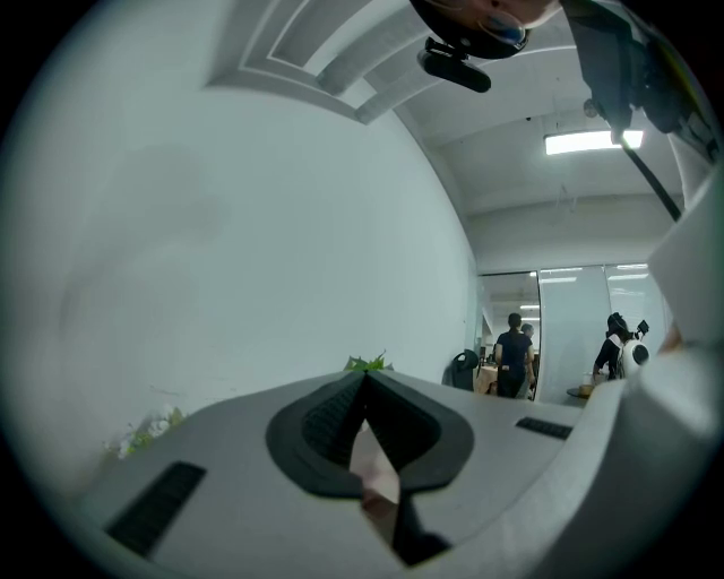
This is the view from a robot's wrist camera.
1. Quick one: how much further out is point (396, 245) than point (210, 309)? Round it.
45 cm
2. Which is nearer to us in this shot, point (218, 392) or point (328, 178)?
point (218, 392)
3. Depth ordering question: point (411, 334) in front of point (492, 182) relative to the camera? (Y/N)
Y
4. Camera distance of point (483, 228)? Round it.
235 cm
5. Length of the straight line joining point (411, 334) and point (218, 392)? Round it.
74 cm
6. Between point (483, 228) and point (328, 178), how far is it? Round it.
286 cm
